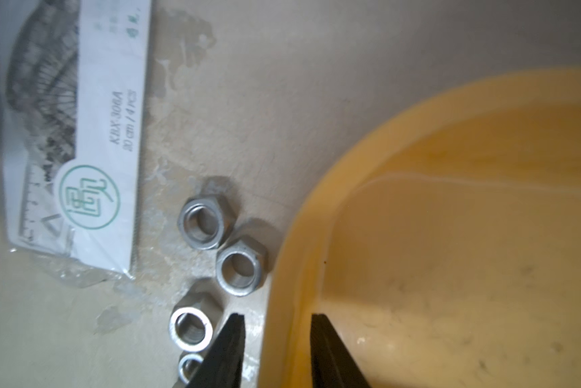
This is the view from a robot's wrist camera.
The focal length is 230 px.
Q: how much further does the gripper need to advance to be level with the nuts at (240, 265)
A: 3.0 cm
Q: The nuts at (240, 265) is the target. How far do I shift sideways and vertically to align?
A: 2.0 cm left; 0.6 cm up
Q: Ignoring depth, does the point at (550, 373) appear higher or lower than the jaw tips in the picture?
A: lower
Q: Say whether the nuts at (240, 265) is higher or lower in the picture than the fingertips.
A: higher
